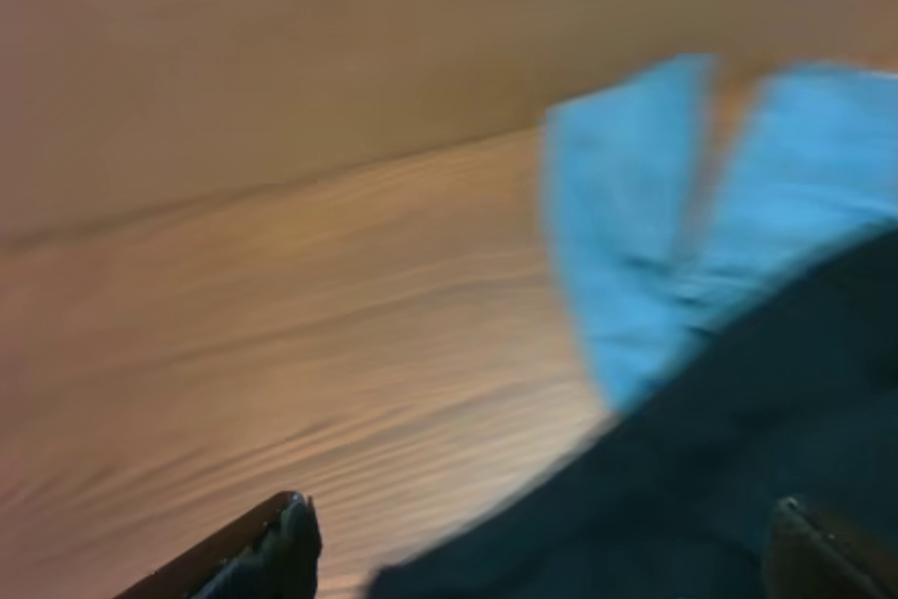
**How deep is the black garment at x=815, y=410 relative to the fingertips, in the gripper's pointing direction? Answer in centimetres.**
31.9 cm

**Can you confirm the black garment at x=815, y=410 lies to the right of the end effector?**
yep

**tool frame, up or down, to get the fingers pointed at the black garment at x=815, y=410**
down

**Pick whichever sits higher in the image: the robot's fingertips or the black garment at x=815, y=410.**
the black garment at x=815, y=410

